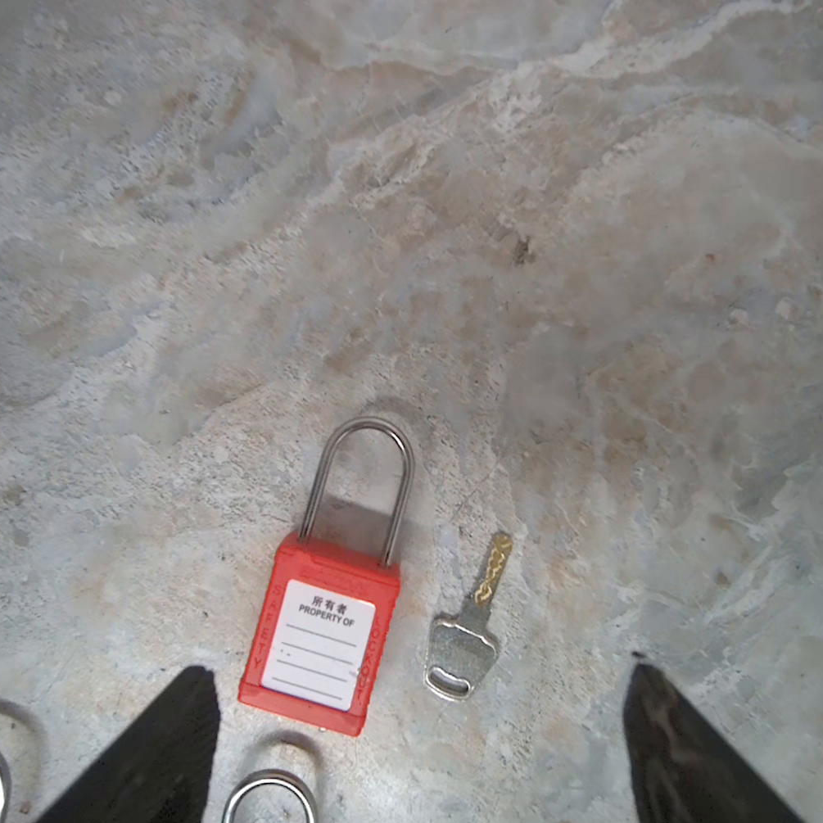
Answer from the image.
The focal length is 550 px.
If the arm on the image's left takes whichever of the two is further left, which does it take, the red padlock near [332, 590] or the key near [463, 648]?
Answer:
The red padlock
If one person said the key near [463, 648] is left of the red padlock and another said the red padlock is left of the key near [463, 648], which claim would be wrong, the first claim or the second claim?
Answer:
The first claim
